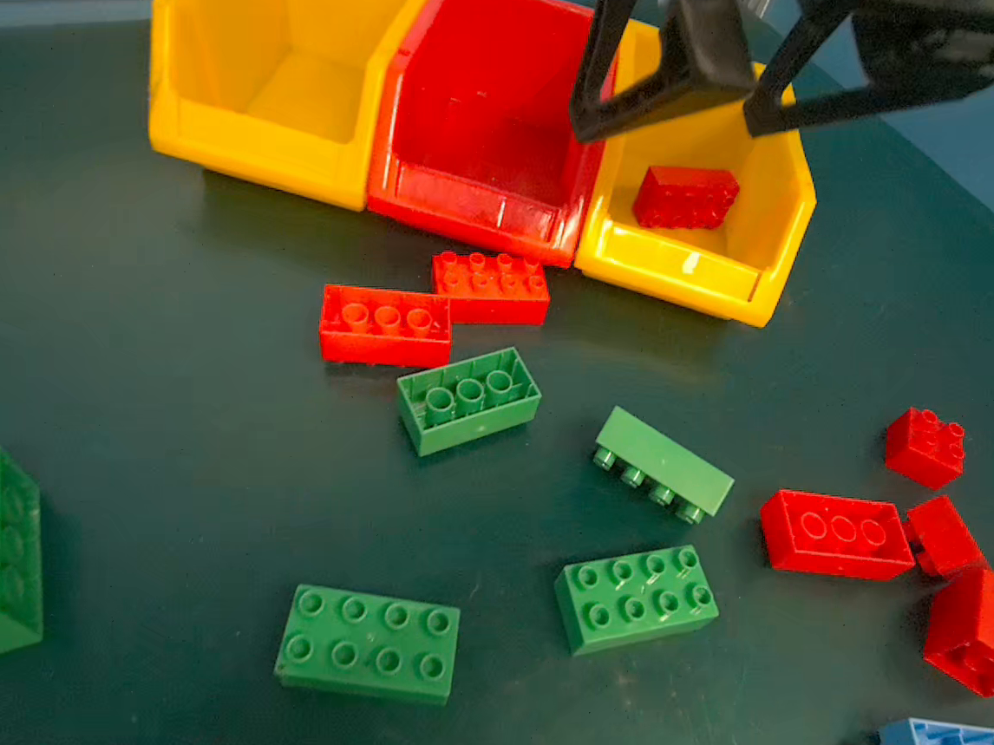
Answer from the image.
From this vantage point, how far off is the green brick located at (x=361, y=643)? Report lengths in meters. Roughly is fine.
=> 0.22
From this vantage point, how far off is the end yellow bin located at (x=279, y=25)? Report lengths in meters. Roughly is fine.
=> 0.39
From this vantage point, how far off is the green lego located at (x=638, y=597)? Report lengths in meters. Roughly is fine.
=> 0.24
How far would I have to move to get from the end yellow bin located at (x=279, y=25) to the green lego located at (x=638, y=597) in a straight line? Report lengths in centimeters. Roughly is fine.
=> 41
